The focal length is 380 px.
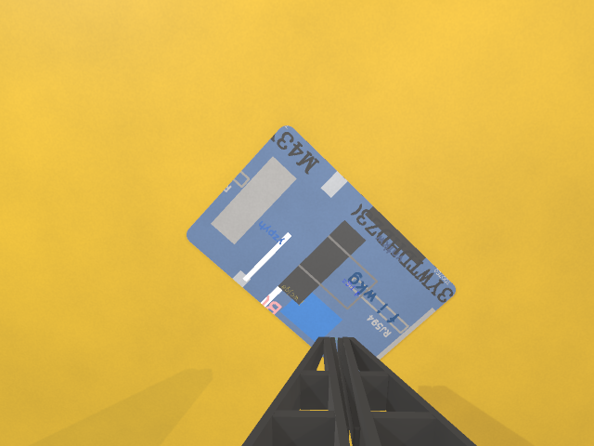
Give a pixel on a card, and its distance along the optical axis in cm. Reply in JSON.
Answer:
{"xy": [317, 250], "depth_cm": 13.5}

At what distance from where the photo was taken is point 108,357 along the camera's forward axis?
14.9 centimetres

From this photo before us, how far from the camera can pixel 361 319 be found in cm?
14.1

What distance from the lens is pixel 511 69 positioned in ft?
0.394

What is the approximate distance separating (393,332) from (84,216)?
12.0 cm

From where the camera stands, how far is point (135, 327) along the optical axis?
0.476ft

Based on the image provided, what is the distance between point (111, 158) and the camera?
0.130 metres

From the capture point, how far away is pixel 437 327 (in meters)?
0.142

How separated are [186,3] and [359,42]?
0.181 feet

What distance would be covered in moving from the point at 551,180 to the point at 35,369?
204 millimetres

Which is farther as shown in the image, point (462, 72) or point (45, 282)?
point (45, 282)

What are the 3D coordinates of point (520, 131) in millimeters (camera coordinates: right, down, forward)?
(73, -30, 125)

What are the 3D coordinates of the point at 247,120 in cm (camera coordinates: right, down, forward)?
(-1.6, -3.4, 12.6)

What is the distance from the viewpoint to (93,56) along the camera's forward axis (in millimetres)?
122

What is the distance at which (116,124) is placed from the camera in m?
0.127

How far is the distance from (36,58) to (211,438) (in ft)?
0.505
